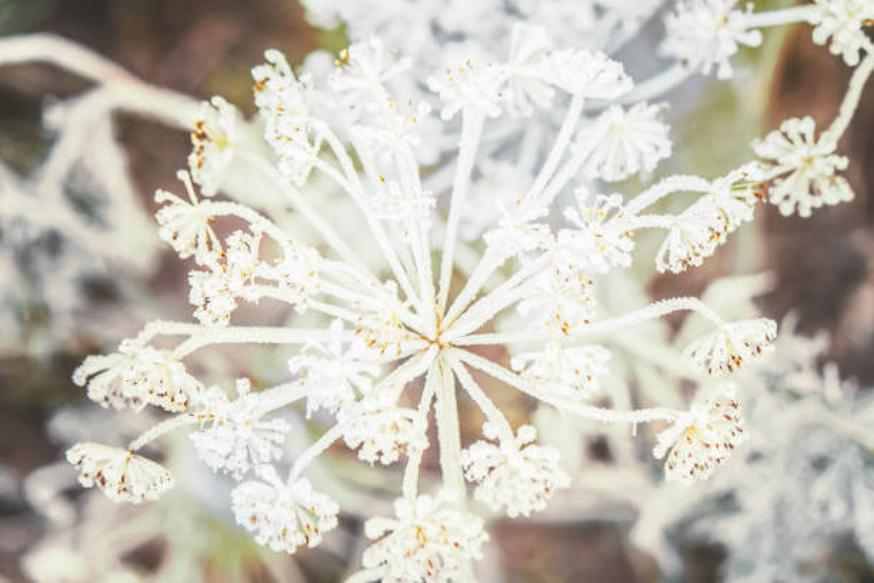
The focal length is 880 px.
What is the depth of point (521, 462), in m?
0.111
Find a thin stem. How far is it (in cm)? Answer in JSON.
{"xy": [604, 323], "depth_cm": 11.5}
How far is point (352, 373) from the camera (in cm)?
11.1
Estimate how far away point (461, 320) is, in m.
0.120
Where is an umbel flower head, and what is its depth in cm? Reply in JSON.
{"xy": [700, 439], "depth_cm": 11.5}
